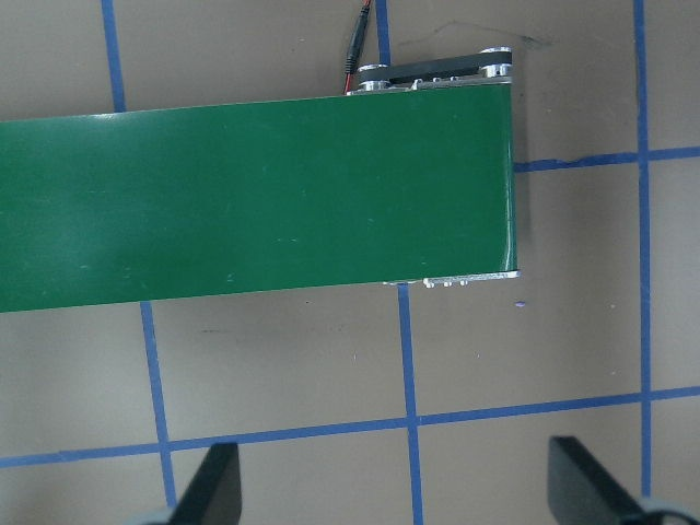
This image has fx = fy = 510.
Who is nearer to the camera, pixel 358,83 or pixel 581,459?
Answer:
pixel 581,459
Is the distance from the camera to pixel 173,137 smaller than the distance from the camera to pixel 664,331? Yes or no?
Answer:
yes
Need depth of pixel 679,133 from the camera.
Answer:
479 mm
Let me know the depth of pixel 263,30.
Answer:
451 mm
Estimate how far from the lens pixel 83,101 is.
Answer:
452 mm
